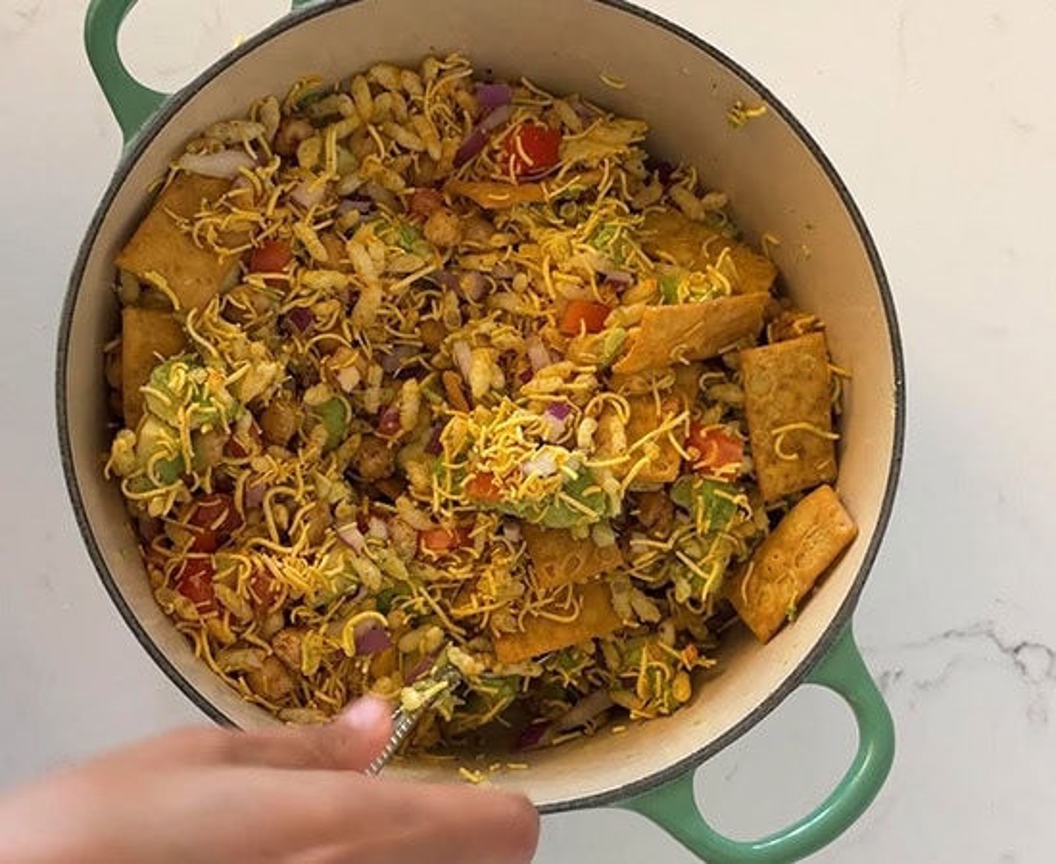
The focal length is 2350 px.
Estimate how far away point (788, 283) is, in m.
0.801
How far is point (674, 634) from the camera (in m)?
0.791
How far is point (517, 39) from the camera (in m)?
0.780
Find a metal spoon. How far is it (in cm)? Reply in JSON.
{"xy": [413, 717], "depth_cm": 76.0}
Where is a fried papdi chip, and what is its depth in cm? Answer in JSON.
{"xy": [790, 415], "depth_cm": 77.8}
